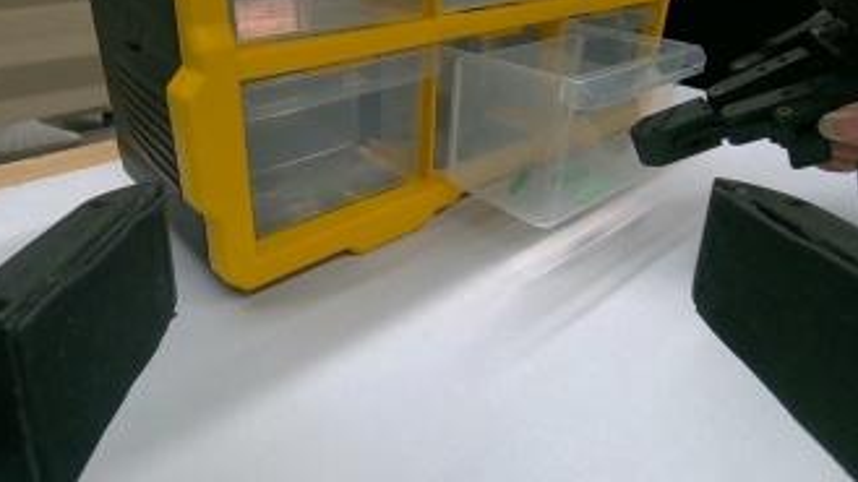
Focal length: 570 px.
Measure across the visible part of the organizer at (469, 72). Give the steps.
Physical size ≈ 32.9 cm
Edges: (108, 72), (695, 72)
Apparent size = 695 − 108 = 587 px
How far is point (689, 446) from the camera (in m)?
0.204
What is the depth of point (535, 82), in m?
0.268
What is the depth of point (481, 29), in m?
0.322
